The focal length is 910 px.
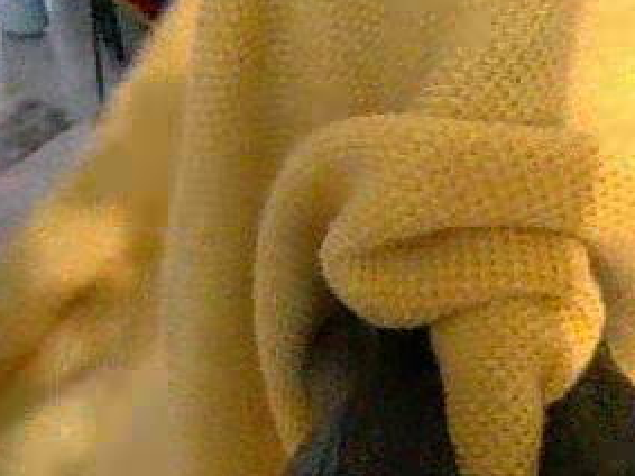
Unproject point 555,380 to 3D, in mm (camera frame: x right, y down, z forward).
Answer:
(18, 11, 66)

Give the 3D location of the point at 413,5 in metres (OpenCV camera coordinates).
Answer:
(0.009, -0.020, 0.080)

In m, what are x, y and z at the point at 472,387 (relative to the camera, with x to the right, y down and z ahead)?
(0.011, 0.011, 0.065)

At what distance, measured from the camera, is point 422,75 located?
0.258 ft

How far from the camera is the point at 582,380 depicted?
6.8 cm

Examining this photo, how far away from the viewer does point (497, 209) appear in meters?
0.066

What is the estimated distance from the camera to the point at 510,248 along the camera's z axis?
67 millimetres

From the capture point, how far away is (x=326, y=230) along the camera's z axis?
7.6cm

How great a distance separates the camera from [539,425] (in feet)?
0.214

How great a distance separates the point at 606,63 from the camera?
0.075 meters

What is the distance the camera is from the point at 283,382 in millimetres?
86

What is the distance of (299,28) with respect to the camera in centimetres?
9.5
